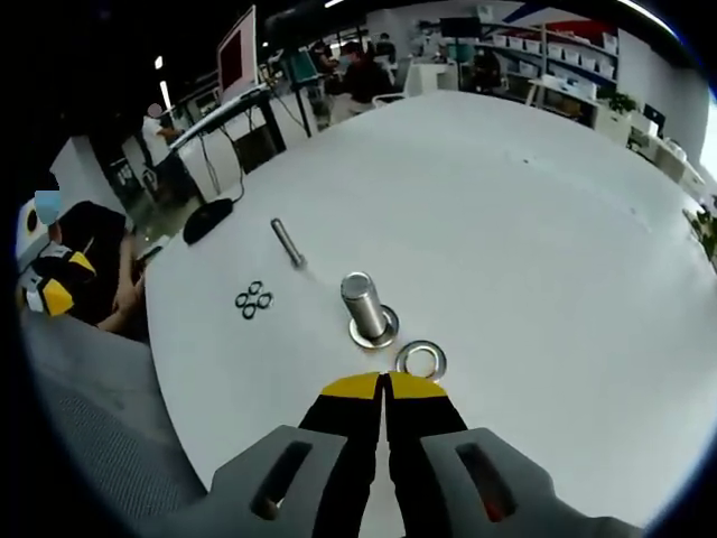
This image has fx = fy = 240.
Estimate how far from the lens the upright threaded stud at 362,300 is.
4.9 inches
When you look at this photo, can you tell me which of the two, the white counter at 538,223 or the washer at 421,360, is positioned farther away from the camera that took it?
the white counter
What's the distance from my viewpoint to the spot at 327,170?
14.5 inches
